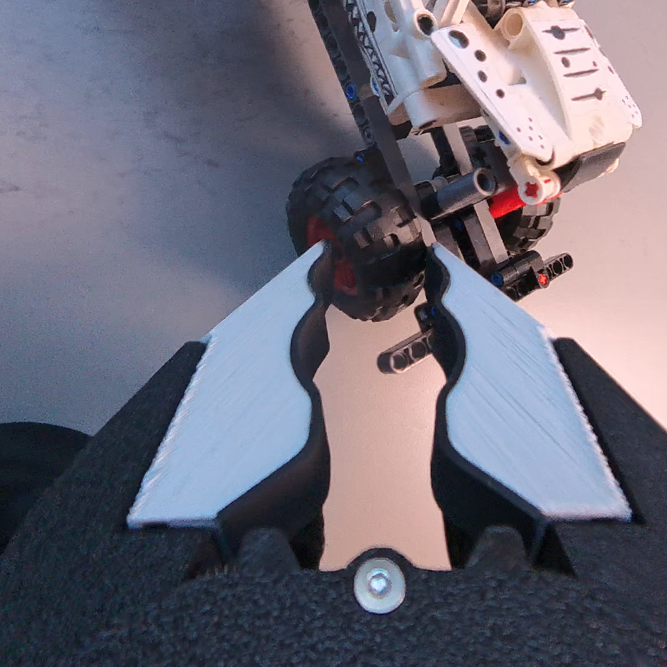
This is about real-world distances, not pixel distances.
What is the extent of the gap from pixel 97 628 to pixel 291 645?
0.023 m

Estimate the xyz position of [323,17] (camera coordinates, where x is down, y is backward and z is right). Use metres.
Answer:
(-0.098, -0.134, -0.002)

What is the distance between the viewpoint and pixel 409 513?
19.9cm

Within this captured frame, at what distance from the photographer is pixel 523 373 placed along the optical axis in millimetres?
83

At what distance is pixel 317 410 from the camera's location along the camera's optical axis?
0.081 metres

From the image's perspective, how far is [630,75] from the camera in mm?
248

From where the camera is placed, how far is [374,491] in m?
0.195

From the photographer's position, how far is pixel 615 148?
10.8cm

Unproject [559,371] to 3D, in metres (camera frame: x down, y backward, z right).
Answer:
(0.007, -0.083, 0.044)

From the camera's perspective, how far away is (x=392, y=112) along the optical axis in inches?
4.63

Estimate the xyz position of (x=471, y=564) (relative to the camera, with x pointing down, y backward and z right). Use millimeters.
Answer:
(29, -60, 19)

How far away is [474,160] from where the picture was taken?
127 millimetres

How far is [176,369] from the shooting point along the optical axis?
0.092 meters
